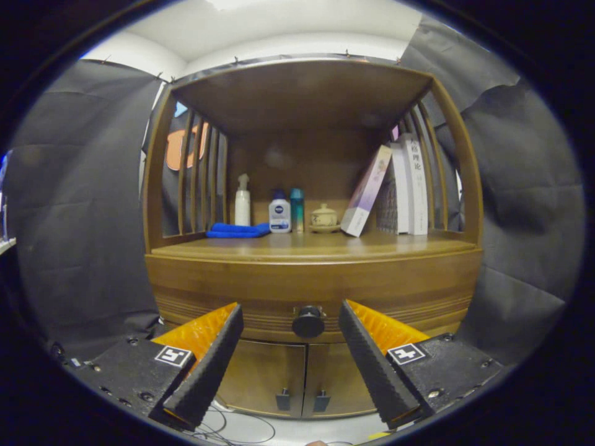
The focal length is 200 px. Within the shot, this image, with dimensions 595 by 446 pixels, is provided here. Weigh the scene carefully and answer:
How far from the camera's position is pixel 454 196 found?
2.457 ft

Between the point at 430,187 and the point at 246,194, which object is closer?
the point at 430,187

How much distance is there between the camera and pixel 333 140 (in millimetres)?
584

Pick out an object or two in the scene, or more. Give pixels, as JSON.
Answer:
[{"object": "counter", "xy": [311, 246]}]

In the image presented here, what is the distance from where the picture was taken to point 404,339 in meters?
0.079

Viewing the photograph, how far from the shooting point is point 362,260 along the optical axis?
230 mm

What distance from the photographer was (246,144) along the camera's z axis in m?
0.614

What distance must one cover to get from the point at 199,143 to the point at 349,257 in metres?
0.453

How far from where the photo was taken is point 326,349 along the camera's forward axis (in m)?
0.226

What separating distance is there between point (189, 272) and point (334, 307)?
0.683ft

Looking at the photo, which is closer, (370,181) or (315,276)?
(315,276)

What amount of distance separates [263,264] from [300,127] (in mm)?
529

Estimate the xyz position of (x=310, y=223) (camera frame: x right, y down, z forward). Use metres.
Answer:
(0.040, 0.003, 0.593)

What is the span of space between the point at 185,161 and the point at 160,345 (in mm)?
421

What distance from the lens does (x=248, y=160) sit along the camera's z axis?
2.022ft

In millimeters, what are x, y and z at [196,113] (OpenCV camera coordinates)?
(-261, -329, 392)

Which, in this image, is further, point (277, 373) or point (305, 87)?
point (305, 87)

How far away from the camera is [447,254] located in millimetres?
213
